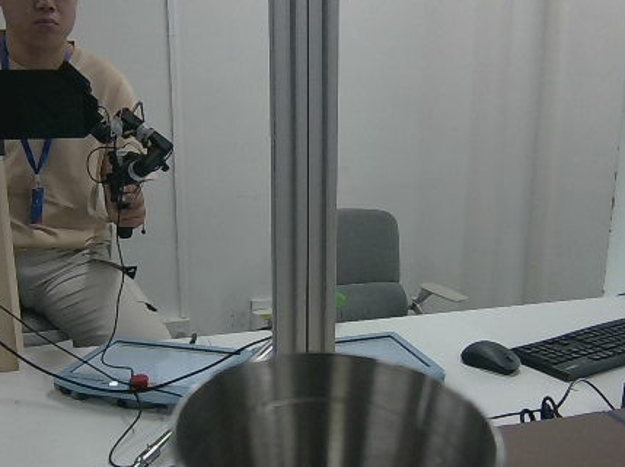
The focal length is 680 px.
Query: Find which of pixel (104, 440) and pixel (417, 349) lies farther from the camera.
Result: Pixel (417, 349).
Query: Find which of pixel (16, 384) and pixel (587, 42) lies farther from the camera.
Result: Pixel (587, 42).
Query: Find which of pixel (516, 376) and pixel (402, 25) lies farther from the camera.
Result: Pixel (402, 25).
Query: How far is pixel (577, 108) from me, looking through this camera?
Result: 2.47 m.
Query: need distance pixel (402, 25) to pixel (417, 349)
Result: 1.86 m.
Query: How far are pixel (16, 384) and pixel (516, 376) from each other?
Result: 0.89 m.
